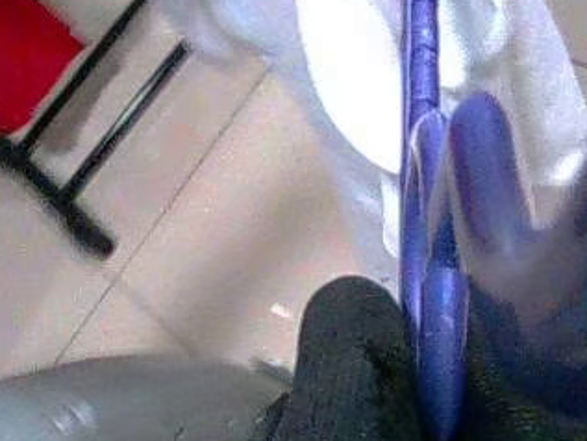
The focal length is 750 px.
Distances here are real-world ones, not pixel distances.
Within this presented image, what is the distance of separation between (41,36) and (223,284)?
1.422 ft

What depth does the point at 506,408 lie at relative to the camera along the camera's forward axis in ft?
0.218

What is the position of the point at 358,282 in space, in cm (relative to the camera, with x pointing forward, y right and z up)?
(8.4, 0.7, -0.7)

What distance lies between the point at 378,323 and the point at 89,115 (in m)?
1.141

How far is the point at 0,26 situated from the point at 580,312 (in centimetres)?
106.3

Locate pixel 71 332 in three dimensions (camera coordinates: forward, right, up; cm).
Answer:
(103.2, -29.4, -15.1)

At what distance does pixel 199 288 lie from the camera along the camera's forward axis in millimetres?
940

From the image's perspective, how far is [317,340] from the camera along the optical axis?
0.077 m

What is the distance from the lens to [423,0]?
0.127 m

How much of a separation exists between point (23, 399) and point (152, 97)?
782 millimetres

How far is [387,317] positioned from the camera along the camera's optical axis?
78 millimetres

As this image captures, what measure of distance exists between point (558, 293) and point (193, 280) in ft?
2.939

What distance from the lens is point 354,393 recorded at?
6.7 centimetres

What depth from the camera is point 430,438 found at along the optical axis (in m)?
0.069

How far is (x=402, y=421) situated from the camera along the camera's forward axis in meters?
0.066

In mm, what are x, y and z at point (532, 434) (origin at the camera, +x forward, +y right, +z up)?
(64, 21, -19)

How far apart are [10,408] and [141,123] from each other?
2.529ft

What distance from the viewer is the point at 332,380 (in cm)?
7.0
